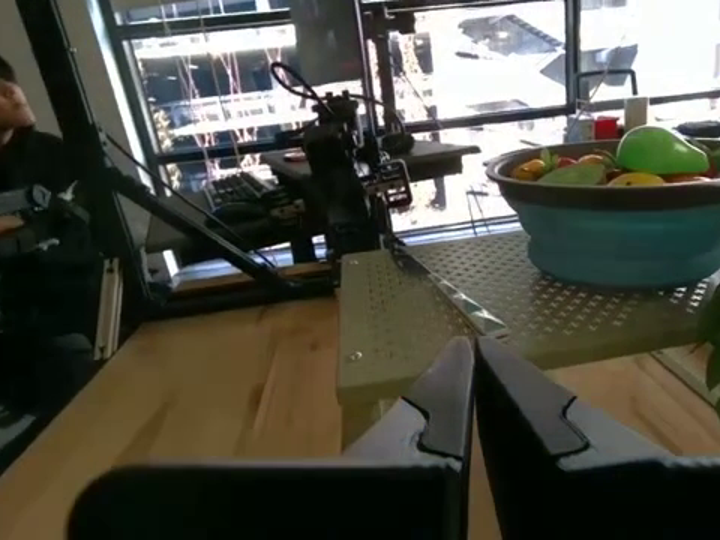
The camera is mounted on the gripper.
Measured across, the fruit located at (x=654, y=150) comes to 3.3 cm.
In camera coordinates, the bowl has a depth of 29.0 cm.
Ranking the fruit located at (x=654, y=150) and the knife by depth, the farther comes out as the fruit.
